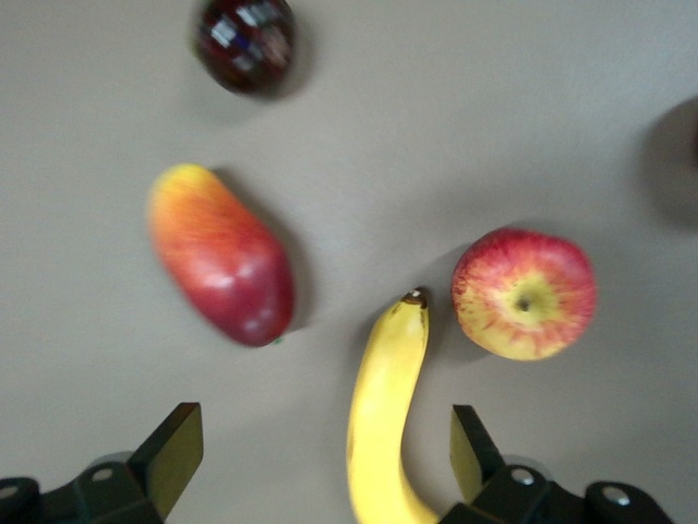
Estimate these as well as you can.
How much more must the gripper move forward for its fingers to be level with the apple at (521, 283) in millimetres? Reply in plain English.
Close to 53 millimeters.
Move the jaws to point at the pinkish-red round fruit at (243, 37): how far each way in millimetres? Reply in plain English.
49 millimeters left and 181 millimeters up should do it.
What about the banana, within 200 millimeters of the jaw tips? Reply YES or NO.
YES.
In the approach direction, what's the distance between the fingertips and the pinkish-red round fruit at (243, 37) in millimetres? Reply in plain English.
The pinkish-red round fruit at (243, 37): 82 millimeters.
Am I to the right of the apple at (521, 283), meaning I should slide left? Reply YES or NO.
NO.
